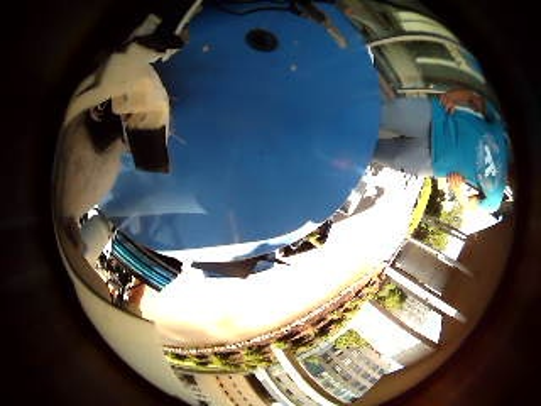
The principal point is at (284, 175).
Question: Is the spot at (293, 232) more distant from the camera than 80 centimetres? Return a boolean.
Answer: false

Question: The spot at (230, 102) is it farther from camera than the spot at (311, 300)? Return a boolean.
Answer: false

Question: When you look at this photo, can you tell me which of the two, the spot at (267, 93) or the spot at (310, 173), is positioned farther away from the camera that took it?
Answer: spot at (310, 173)

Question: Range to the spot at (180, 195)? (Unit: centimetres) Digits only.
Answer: 20.6

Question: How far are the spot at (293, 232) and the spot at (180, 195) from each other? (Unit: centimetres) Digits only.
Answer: 30.4

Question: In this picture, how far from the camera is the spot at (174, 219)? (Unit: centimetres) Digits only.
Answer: 21.1

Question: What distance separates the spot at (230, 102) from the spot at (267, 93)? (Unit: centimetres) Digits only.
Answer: 7.8

